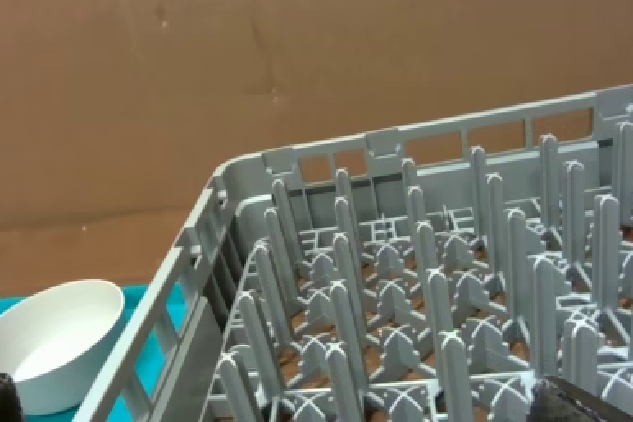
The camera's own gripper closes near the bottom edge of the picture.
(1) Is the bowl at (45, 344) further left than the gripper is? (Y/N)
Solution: Y
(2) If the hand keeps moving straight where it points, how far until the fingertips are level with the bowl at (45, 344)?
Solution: 28.5 centimetres
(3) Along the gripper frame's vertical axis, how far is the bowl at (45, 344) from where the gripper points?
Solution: down: 21.6 centimetres
